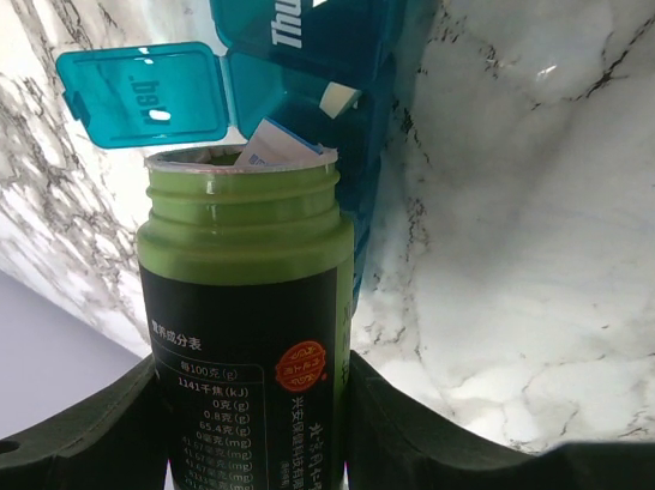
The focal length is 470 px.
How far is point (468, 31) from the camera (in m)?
0.10
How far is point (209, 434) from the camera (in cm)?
10.6
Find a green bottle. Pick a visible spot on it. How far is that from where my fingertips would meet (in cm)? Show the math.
Where the fingertips would meet: at (260, 352), depth ≈ 14.9 cm
Green bottle: at (247, 397), depth ≈ 10.0 cm
Forward = object depth - fingertip depth = 10.0 - 14.9 = -4.9 cm
Right of the fingertips ≈ -0.1 cm
Down from the fingertips ≈ 0.3 cm
Straight-line distance = sqrt(forward^2 + right^2 + down^2) = sqrt((-4.9)^2 + (-0.1)^2 + 0.3^2) = 4.9 cm
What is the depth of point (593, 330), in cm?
14.5
